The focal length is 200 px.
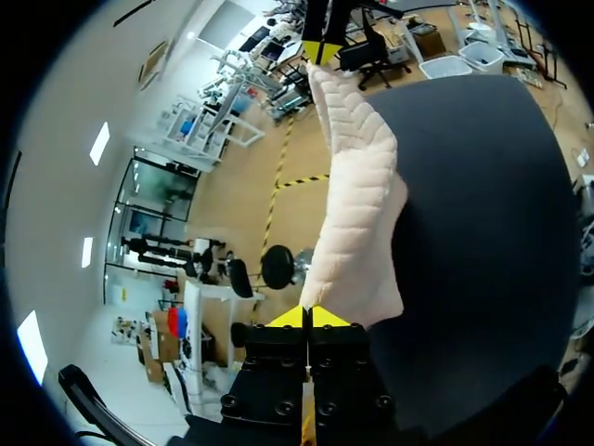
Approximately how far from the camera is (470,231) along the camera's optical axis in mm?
326

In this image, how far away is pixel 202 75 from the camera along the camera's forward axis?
8.464 feet

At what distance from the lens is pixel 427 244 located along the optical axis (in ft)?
1.287

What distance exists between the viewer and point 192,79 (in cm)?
248.0

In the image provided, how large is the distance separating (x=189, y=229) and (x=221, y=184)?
1534mm

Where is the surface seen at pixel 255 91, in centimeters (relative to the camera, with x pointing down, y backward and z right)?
(-268.0, -304.2, -94.7)

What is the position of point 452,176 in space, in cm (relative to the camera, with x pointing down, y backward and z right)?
(-13.3, -37.3, 36.6)

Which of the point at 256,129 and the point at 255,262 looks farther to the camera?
the point at 256,129

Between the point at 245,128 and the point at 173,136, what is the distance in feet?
4.380

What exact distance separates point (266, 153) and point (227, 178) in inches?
38.89

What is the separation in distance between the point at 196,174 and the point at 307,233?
3863 mm

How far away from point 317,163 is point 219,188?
207.8cm

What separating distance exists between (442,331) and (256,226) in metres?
1.993

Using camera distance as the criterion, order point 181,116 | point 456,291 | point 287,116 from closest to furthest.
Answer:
point 456,291 < point 287,116 < point 181,116

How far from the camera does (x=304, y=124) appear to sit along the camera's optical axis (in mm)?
1951

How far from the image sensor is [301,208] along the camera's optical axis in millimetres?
1728

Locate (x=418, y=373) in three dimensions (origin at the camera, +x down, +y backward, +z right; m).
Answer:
(0.343, -0.315, 0.270)

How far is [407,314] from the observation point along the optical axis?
0.382 metres

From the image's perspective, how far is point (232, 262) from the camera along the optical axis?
4.182ft

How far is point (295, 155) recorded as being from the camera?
193.7cm

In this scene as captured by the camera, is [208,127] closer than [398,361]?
No

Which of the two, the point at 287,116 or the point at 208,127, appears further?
the point at 208,127

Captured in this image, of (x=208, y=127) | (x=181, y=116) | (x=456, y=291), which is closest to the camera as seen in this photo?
(x=456, y=291)
